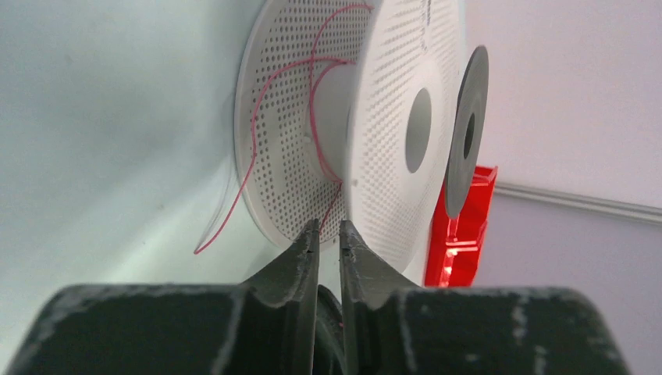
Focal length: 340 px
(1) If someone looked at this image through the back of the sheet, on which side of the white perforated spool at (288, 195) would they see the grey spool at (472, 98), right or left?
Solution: left
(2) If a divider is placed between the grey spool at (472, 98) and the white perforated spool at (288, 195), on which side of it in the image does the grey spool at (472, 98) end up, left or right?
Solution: right
